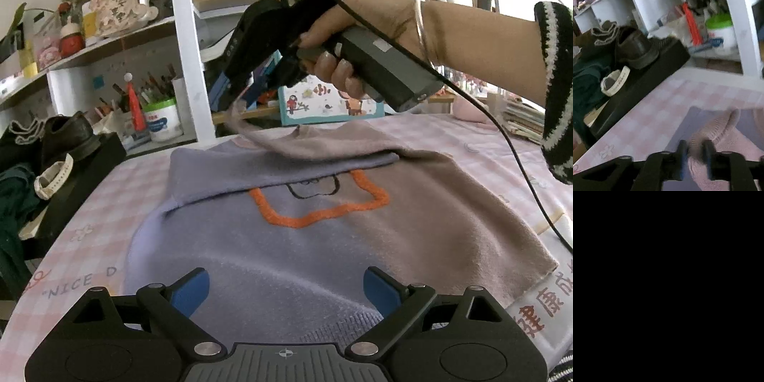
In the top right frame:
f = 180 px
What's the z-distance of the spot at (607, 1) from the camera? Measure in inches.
34.6 in
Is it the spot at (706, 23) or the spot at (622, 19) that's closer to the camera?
the spot at (706, 23)
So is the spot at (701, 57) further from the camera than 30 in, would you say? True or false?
false
